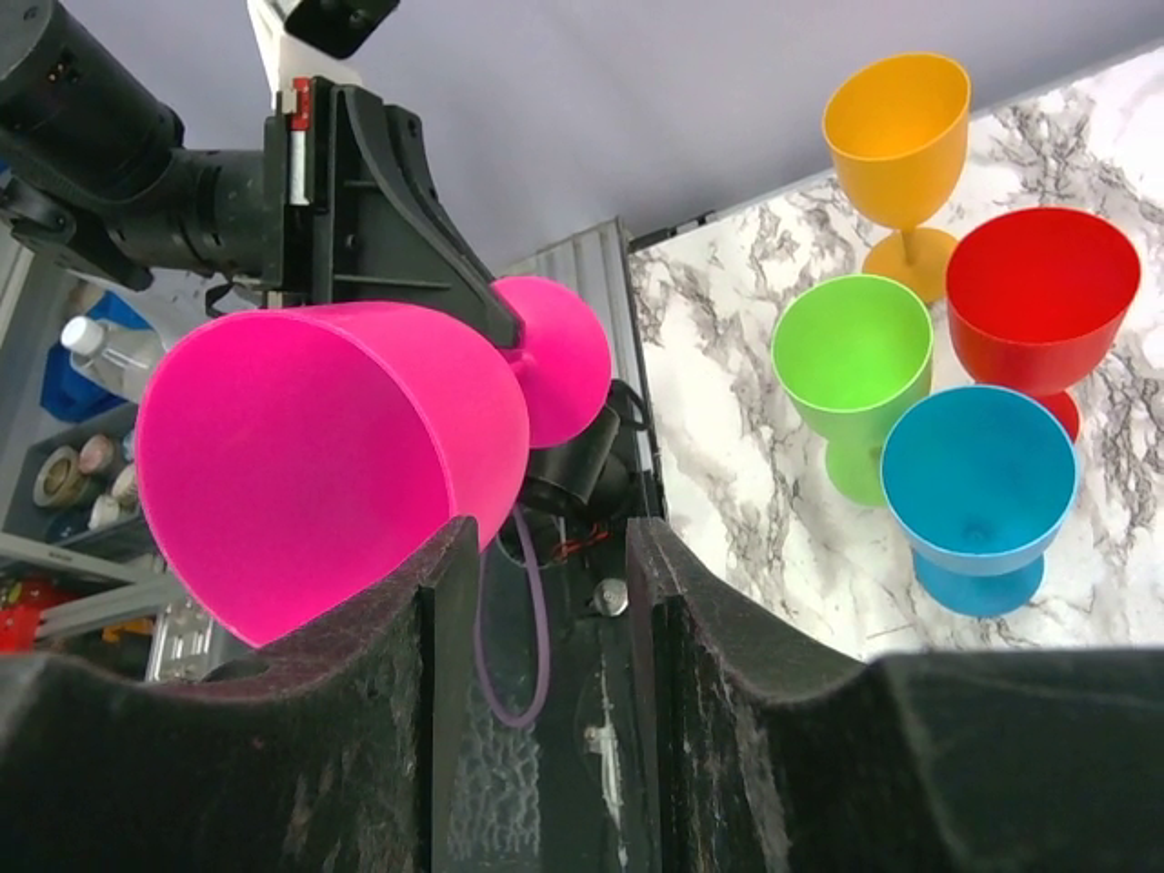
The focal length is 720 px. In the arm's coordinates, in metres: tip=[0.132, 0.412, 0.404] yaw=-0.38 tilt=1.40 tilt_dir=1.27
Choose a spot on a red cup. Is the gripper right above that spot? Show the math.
Red cup: at (1044, 280)
Spot straight below the gripper: (825, 727)
Offset right in the image ≈ 0.170 m
Offset up in the image ≈ 0.203 m
Image right, in the arm's axes = (cos(yaw), sin(yaw)) = (cos(-0.38), sin(-0.38)) = (0.929, -0.371)
Image up, in the arm's axes = (-sin(yaw), cos(yaw)) = (0.371, 0.929)
Move = offset right · image right + offset up · image up = 0.170 · (0.929, -0.371) + 0.203 · (0.371, 0.929) = (0.233, 0.126) m
New position = tip + move = (0.132, 0.412) + (0.233, 0.126) = (0.365, 0.538) m
Distance to move = √(0.233² + 0.126²) = 0.265 m
Lined up (within 0.02 m)? 0.265 ≥ 0.02, so no
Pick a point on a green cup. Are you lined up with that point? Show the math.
Green cup: at (855, 337)
Spot straight below the gripper: (825, 727)
Offset right in the image ≈ 0.069 m
Offset up in the image ≈ 0.201 m
Image right, in the arm's axes = (cos(yaw), sin(yaw)) = (cos(-0.38), sin(-0.38)) = (0.929, -0.371)
Image up, in the arm's axes = (-sin(yaw), cos(yaw)) = (0.371, 0.929)
Move = offset right · image right + offset up · image up = 0.069 · (0.929, -0.371) + 0.201 · (0.371, 0.929) = (0.139, 0.161) m
New position = tip + move = (0.132, 0.412) + (0.139, 0.161) = (0.271, 0.573) m
Distance to move = √(0.139² + 0.161²) = 0.213 m
Lined up (within 0.02 m)? 0.213 ≥ 0.02, so no
